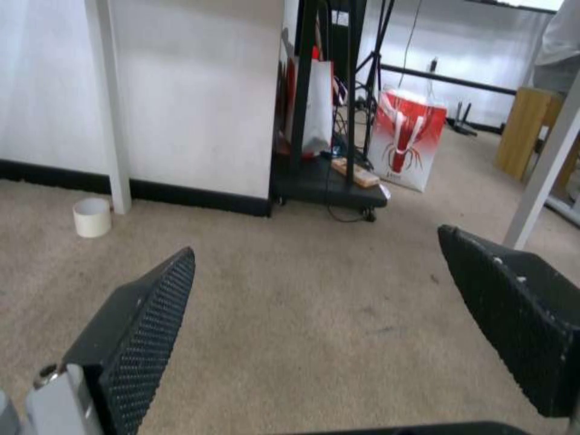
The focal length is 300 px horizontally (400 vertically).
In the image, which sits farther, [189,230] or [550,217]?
[550,217]

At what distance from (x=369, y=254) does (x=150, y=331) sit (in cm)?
86.8

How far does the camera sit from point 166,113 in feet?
2.78

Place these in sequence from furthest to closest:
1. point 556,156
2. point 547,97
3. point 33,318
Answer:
1. point 547,97
2. point 556,156
3. point 33,318

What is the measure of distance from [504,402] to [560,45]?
73.53 inches

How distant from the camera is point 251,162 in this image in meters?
0.91

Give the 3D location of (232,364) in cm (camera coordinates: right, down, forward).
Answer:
(-10.9, 19.6, 54.5)

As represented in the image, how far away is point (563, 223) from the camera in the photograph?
4.461ft

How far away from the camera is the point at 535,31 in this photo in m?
2.67

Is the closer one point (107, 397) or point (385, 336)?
point (107, 397)

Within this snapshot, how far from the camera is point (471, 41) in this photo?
8.882 feet

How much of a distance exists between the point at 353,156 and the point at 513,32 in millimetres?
2687

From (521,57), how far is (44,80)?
3.55 m

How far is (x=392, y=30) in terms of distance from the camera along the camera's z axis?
8.782 feet

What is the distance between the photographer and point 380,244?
95.7 cm

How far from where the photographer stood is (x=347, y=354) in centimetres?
59.9

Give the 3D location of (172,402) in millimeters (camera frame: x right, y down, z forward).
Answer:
(-192, 217, 471)

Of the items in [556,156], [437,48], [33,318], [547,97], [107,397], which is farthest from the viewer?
[437,48]

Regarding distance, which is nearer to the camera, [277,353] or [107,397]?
[107,397]

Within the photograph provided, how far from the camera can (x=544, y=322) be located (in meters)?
0.07

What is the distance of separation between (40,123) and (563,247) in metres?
1.86

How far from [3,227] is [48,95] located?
0.30 meters

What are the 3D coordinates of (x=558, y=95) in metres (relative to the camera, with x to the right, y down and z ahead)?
(1.520, -0.548, 1.671)
